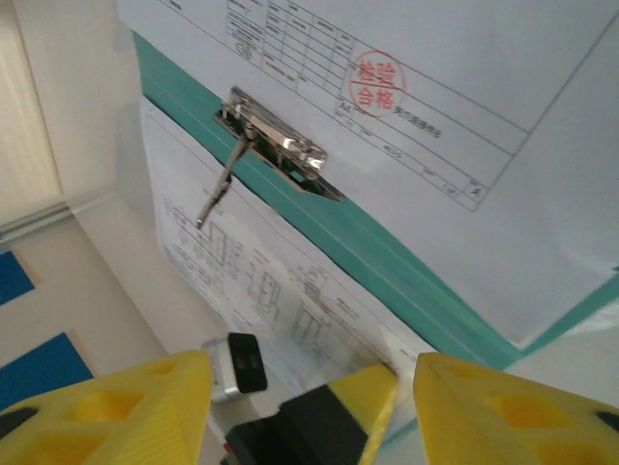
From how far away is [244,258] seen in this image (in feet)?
1.00

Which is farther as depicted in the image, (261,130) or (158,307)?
(158,307)

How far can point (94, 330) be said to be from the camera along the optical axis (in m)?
0.78

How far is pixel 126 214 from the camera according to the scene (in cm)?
50.4

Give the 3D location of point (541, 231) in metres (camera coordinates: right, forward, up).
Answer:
(0.080, 0.129, 0.001)

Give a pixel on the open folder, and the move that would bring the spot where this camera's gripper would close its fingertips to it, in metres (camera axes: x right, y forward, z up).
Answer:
(387, 250), offset (0.038, 0.094, 0.025)

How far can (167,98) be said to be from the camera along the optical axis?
0.900 ft

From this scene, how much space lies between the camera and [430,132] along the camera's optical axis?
0.14 meters

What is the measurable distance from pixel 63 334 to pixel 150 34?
0.72 meters

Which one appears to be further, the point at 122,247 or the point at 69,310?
the point at 69,310

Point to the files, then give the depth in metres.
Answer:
(484, 194), 0.138 metres

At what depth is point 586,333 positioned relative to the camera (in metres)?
0.14

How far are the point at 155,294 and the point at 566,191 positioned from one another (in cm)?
59.5

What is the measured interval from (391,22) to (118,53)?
0.830ft

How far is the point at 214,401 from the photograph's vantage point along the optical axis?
24.4 centimetres

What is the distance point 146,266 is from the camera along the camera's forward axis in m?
0.56

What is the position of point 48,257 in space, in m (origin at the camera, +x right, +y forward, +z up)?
(-0.550, 0.800, -0.052)

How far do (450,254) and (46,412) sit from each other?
0.14 m

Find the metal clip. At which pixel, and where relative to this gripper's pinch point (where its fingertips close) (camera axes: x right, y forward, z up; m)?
(276, 145), offset (-0.019, 0.116, 0.081)
